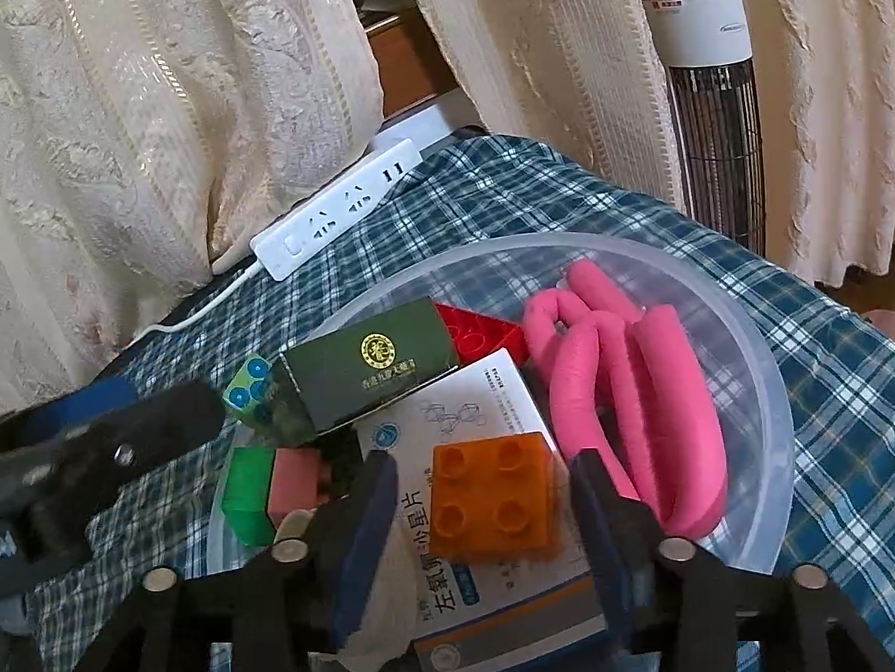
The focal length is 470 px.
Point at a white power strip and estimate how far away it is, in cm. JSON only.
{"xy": [342, 210], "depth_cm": 40.9}
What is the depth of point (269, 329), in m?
0.338
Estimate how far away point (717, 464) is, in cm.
11.3
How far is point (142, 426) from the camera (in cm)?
9.4
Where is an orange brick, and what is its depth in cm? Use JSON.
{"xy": [492, 500], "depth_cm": 11.4}
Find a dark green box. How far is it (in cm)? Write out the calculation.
Position in the image: (364, 368)
Endpoints: (331, 332), (369, 412)
Size in pixels = √((369 − 331)² + (412 − 332)²) = 89 px
Physical size ≈ 3.1 cm
Distance from the camera = focal length × physical size / size in pixels = 470 × 3.1 / 89 = 16.4 cm
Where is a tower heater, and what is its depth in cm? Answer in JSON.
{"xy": [710, 97], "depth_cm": 42.2}
